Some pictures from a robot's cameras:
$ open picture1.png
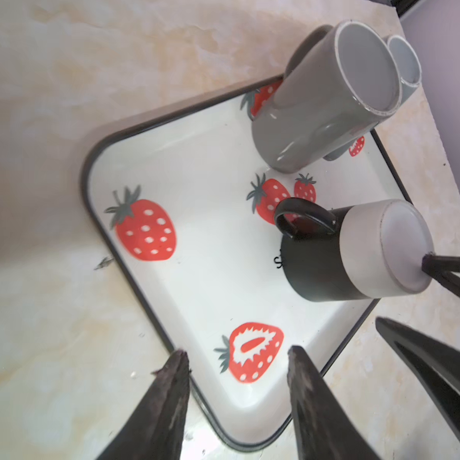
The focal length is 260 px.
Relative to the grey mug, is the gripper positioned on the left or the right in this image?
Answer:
left
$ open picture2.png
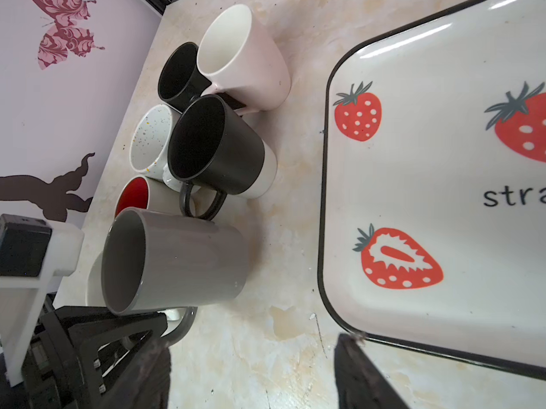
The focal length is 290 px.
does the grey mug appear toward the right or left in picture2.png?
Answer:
left
